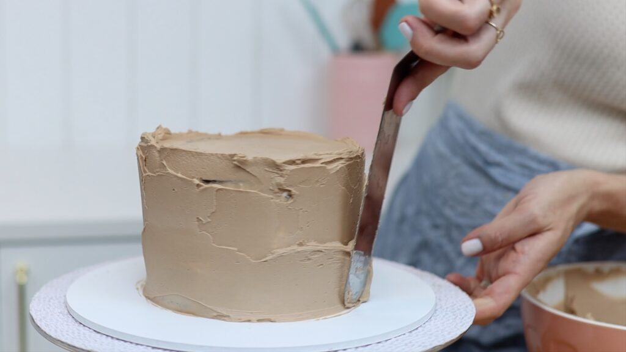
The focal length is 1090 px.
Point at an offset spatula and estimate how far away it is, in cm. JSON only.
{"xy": [375, 186], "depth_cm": 81.4}
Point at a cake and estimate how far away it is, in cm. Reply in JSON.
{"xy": [250, 222], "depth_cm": 76.6}
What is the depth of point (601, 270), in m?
0.931
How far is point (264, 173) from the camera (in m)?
0.760
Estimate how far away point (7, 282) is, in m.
1.188
